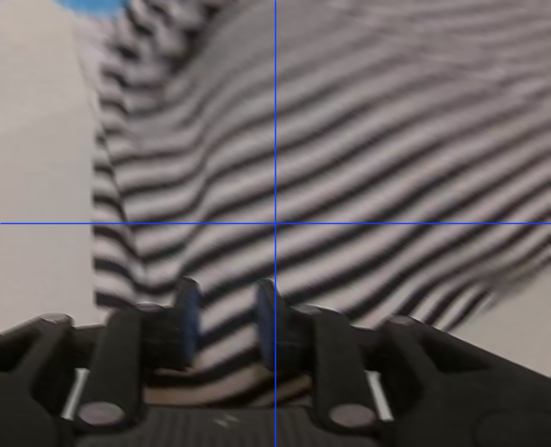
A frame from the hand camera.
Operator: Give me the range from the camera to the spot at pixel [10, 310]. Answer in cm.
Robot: 19.5
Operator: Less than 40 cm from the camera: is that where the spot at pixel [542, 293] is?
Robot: Yes
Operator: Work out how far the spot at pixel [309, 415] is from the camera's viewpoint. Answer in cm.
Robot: 6.5
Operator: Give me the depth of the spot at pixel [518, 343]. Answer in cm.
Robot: 22.9
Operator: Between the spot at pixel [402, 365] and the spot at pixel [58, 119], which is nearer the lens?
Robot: spot at pixel [402, 365]
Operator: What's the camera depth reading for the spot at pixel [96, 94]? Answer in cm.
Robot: 24.5
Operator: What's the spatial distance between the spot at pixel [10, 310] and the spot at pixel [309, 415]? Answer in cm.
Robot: 19.6
